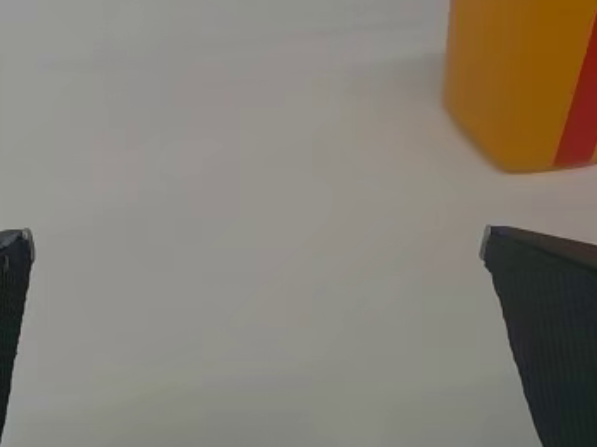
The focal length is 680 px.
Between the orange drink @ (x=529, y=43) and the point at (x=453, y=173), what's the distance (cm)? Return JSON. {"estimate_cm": 4.6}
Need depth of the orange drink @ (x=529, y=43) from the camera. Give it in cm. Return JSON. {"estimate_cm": 19.5}
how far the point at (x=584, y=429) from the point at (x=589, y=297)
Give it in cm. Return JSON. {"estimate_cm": 1.5}
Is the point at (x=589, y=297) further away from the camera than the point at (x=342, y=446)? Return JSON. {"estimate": false}
